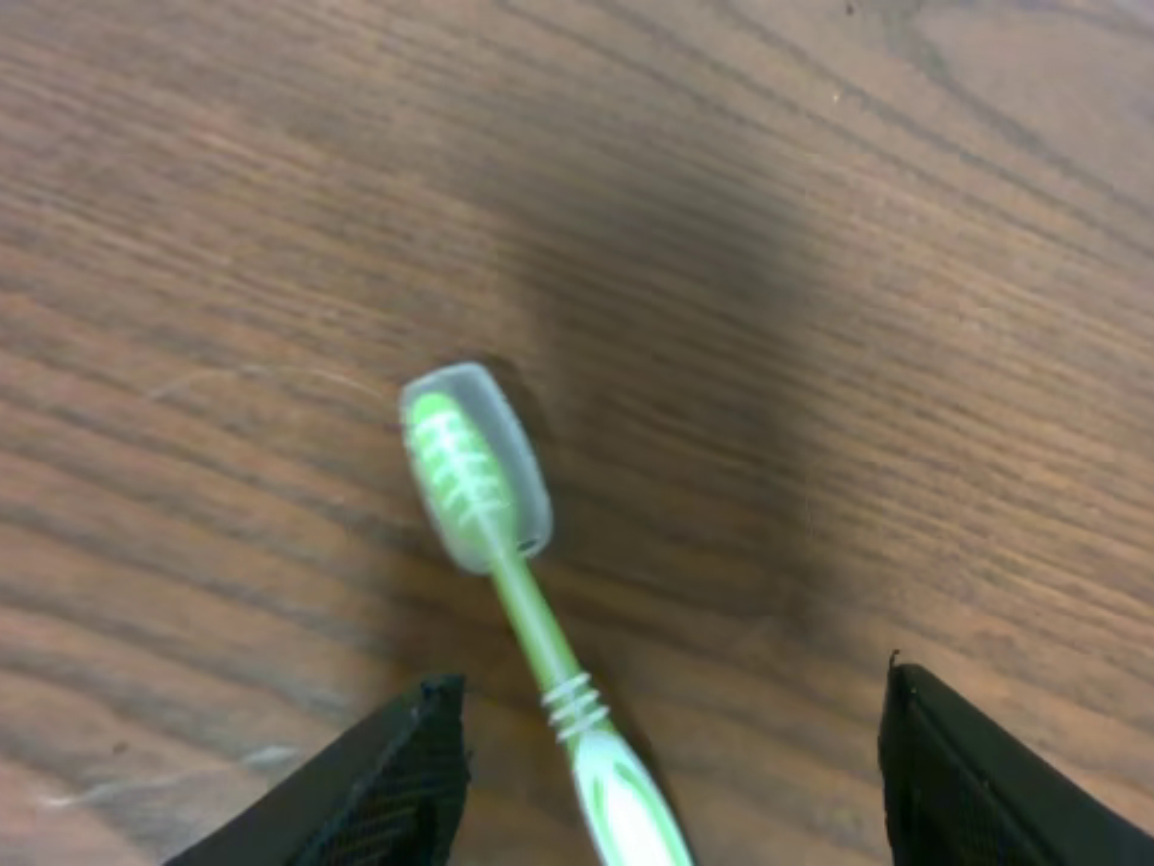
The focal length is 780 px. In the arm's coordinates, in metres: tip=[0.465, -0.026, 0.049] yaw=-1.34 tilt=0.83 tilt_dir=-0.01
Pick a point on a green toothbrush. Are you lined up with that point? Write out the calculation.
Green toothbrush: pixel (472, 501)
Spot straight below the gripper: (585, 711)
Offset right in the picture ≈ -0.023 m
Offset up in the picture ≈ 0.034 m
Picture right, in the arm's axes = (cos(yaw), sin(yaw)) = (cos(-1.34), sin(-1.34)) = (0.229, -0.973)
Picture up, in the arm's axes = (-sin(yaw), cos(yaw)) = (0.973, 0.229)
Move = offset right * picture right + offset up * picture up = -0.023 * (0.229, -0.973) + 0.034 * (0.973, 0.229) = (0.028, 0.030) m
New position = tip + move = (0.465, -0.026) + (0.028, 0.030) = (0.493, 0.004) m
Length of the move = sqrt(0.028^2 + 0.030^2) = 0.041 m
Lined up (within 0.02 m)? 0.041 >= 0.02, so no
